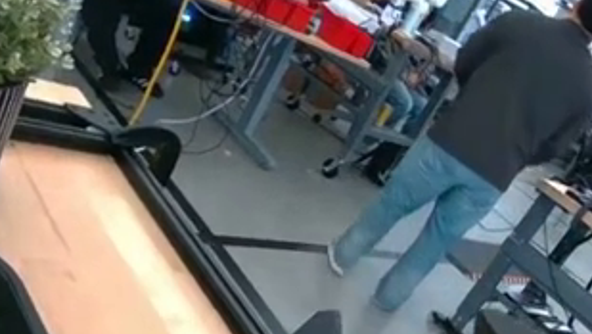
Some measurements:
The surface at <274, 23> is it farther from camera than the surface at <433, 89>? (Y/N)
N.
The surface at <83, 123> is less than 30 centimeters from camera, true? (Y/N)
N.
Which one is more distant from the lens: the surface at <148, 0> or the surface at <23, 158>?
The surface at <148, 0>.
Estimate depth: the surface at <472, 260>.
345 centimeters.
